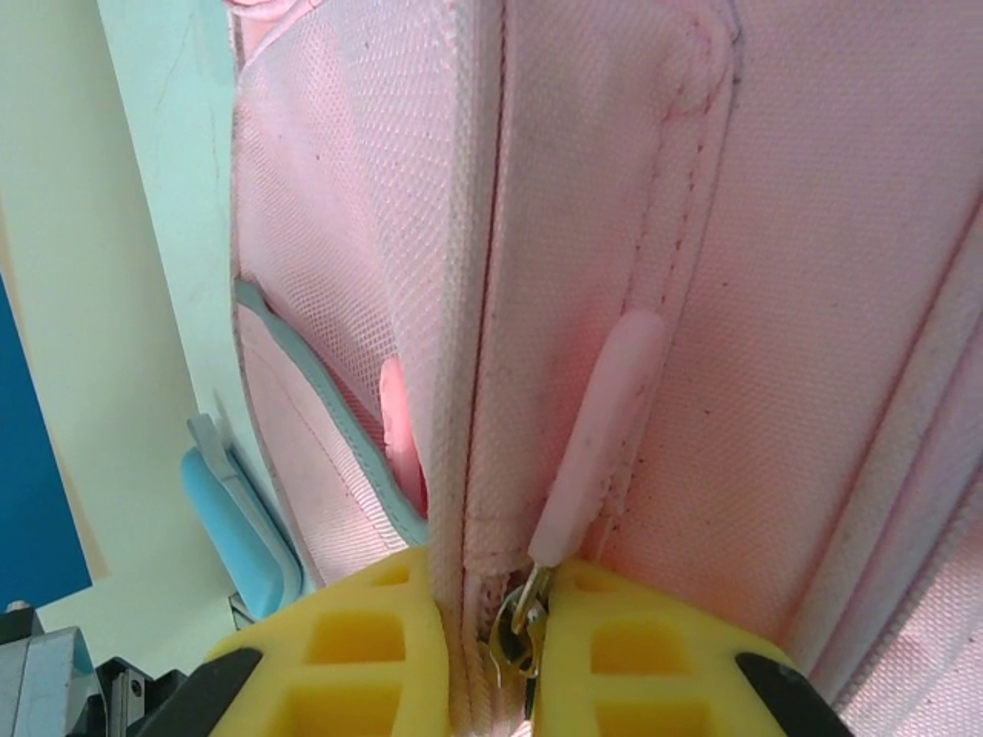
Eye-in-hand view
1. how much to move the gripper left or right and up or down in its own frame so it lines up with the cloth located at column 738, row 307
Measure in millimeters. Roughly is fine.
Right: 34 millimetres, up: 41 millimetres
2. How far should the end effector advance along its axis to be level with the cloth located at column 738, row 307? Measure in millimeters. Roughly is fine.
~13 millimetres
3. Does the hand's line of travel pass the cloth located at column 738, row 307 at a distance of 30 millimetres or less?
No
